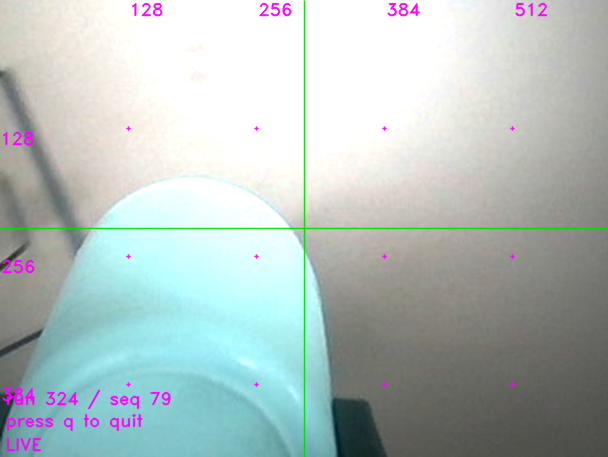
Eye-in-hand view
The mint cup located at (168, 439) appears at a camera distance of twelve centimetres.
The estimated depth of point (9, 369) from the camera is forty-four centimetres.
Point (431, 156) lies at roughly forty-one centimetres from the camera.
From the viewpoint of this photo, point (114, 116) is forty-one centimetres away.
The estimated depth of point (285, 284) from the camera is sixteen centimetres.
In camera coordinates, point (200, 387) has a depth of twelve centimetres.
